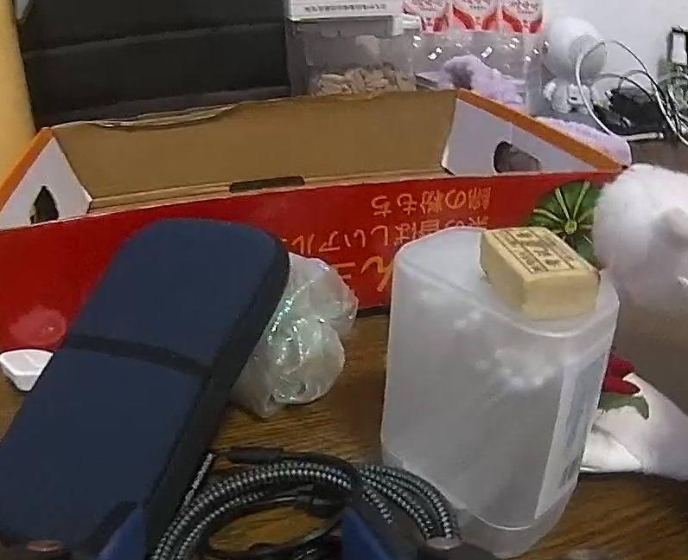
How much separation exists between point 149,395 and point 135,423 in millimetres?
10

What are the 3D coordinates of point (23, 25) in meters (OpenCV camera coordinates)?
(-0.281, -0.243, 0.508)

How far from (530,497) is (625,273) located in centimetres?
9.4

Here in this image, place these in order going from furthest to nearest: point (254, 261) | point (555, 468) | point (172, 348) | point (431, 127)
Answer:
1. point (431, 127)
2. point (254, 261)
3. point (172, 348)
4. point (555, 468)

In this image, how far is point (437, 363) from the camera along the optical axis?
0.581ft

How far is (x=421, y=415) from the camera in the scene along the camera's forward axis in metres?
0.19

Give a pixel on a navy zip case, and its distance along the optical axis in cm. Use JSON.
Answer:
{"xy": [143, 378], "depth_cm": 19.5}

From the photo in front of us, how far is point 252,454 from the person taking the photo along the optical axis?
0.20 meters

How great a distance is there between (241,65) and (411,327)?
45.7 cm

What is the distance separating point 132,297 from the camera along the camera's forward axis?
8.63 inches

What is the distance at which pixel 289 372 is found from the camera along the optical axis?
240 mm

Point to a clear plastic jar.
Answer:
(492,387)

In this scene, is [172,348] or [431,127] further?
[431,127]

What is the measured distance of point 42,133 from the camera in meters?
0.41

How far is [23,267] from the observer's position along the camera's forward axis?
0.840 ft

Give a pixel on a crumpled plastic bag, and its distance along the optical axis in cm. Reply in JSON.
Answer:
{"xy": [300, 335], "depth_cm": 24.0}

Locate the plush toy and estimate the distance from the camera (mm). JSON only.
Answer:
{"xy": [679, 230], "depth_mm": 202}

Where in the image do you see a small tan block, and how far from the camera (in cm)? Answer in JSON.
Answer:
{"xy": [536, 269], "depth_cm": 15.5}

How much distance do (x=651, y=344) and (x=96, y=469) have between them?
0.26m

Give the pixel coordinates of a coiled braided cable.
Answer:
(291, 539)

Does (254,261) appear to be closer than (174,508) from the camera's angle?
No

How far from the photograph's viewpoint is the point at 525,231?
17.6 cm

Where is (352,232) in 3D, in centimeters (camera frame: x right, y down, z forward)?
(0.4, -2.1, 28.9)
